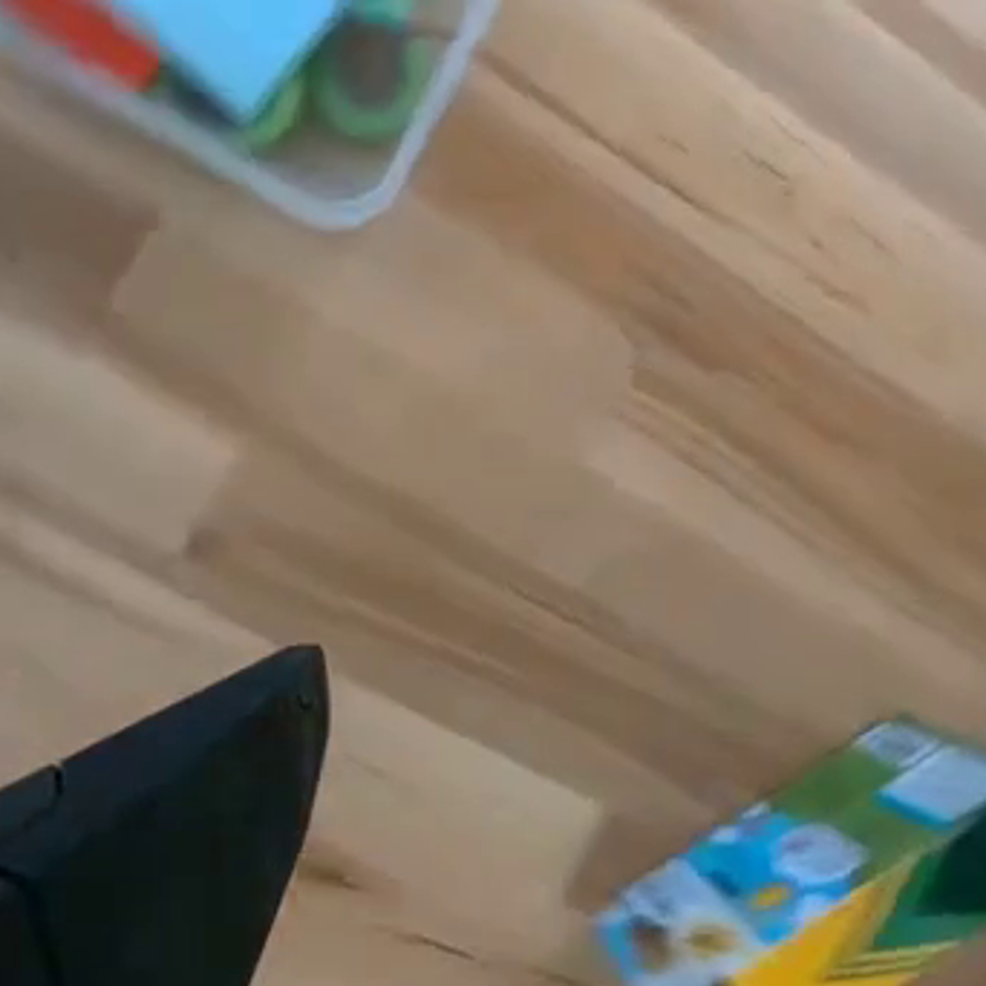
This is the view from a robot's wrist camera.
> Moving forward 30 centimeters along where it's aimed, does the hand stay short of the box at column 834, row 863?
No
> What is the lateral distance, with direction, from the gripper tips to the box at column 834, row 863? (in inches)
right by 2.1
